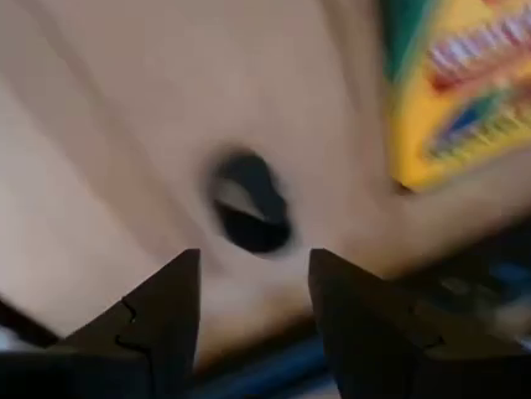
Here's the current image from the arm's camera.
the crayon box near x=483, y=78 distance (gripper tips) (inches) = 4.6
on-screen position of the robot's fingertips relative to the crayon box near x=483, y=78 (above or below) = below
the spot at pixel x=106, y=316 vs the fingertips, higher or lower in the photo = lower
